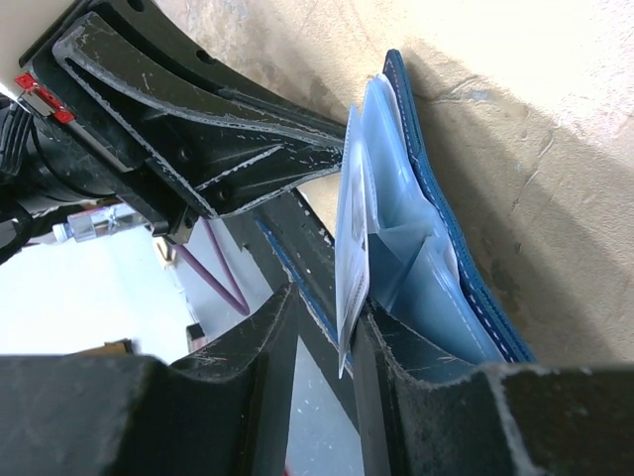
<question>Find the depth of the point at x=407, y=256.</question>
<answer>5.0 in</answer>
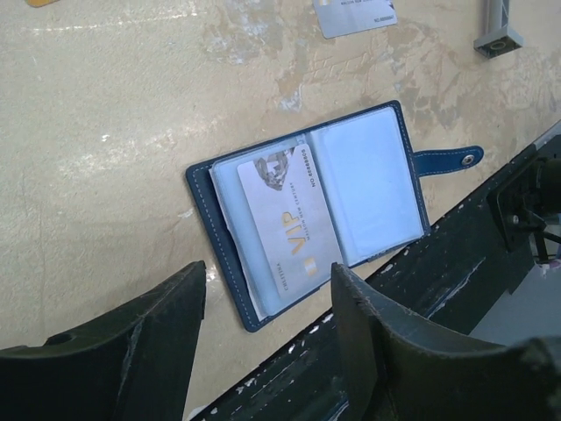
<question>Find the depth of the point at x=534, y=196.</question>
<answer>14.5 in</answer>
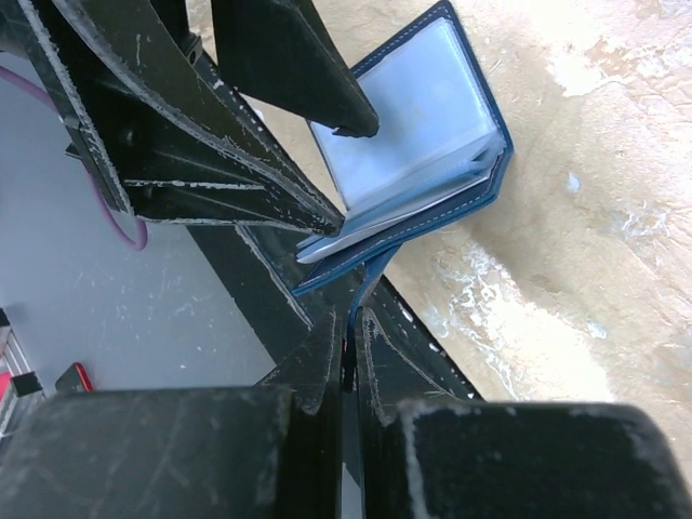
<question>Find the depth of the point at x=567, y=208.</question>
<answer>7.8 in</answer>
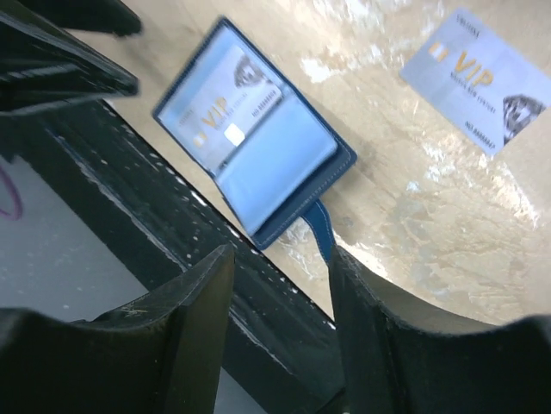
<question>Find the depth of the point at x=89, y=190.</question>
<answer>12.9 in</answer>
